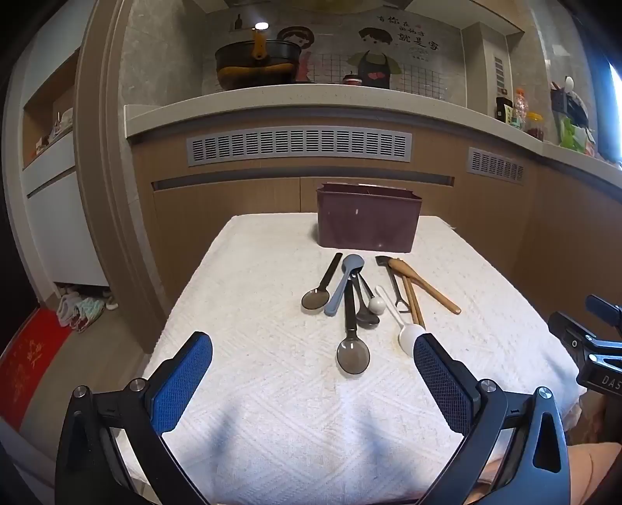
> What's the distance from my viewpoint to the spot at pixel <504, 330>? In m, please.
0.236 meters
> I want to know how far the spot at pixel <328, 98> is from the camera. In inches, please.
18.2 inches
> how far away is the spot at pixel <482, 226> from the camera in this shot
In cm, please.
64.4 centimeters
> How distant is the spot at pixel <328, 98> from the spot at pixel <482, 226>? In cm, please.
62.0 centimeters
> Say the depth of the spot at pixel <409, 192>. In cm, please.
43.1 centimeters
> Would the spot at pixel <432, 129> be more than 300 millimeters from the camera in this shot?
Yes
